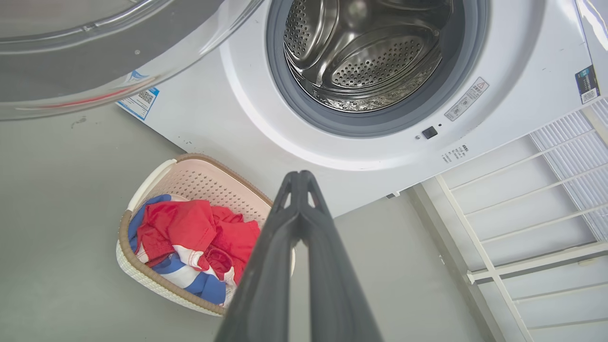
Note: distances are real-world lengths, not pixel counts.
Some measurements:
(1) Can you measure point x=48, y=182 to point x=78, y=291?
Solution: 0.198m
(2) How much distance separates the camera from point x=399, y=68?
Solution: 0.434m
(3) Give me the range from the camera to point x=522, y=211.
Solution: 1.469m
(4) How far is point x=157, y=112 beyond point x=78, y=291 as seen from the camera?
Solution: 0.157m
